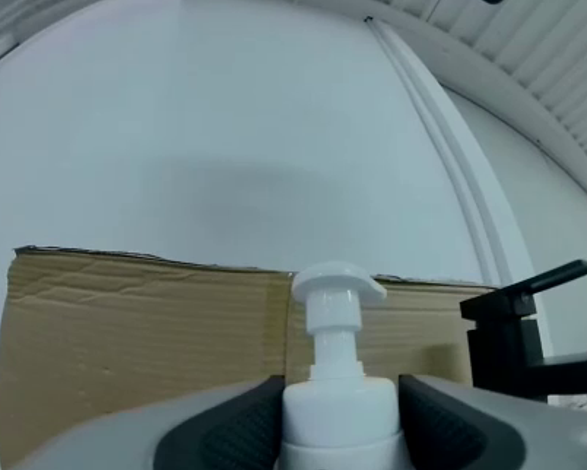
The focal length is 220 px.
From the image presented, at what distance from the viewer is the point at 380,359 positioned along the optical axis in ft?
0.471

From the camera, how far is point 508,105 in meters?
1.182

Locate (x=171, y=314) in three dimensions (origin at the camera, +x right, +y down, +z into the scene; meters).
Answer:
(-0.092, 0.055, 0.154)

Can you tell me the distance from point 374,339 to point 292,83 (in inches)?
18.67

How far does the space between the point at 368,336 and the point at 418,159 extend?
33.6 cm

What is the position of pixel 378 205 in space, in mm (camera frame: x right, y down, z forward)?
(110, -42, 275)

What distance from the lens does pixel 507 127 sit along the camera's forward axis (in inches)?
47.21

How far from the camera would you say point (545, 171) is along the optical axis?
1032 millimetres

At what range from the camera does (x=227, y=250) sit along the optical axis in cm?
21.9

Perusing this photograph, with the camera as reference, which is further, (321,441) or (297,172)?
(297,172)

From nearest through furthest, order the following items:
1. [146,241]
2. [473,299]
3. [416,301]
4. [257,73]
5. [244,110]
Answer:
[473,299] → [416,301] → [146,241] → [244,110] → [257,73]

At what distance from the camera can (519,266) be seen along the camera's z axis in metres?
0.223

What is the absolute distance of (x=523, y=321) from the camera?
0.087 m

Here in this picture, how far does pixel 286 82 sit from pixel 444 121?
35.1cm

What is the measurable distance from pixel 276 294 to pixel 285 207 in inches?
4.49

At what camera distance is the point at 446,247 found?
0.254 m

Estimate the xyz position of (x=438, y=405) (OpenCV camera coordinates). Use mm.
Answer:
(43, 53, 46)

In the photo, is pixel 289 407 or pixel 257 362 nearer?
pixel 289 407

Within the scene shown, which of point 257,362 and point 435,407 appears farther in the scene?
point 257,362

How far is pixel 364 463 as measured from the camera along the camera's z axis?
48 millimetres

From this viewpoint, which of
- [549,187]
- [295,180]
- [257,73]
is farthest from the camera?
[549,187]

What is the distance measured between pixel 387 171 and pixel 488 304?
25.4cm
